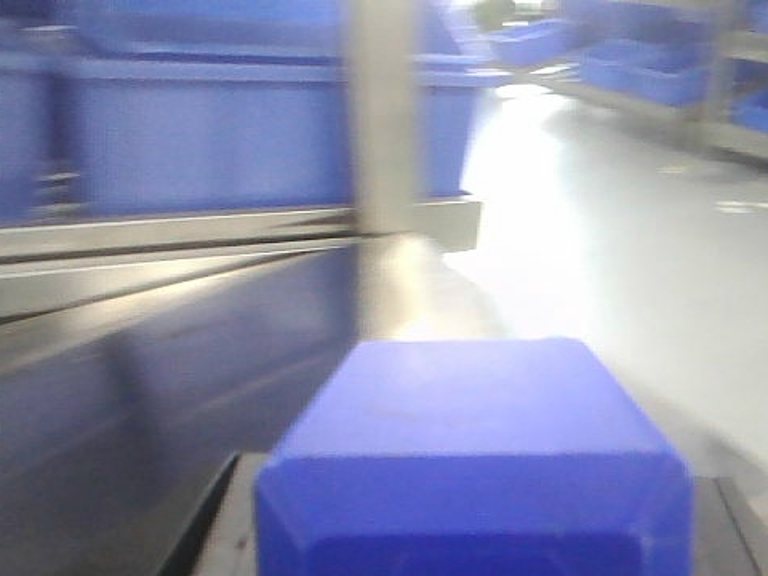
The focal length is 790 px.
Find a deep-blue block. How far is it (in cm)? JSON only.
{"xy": [474, 508], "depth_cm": 7.5}
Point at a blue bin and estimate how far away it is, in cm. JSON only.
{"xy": [5, 79], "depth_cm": 68.0}
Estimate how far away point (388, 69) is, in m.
0.776
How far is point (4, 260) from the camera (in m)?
0.721
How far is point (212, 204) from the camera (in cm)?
78.7
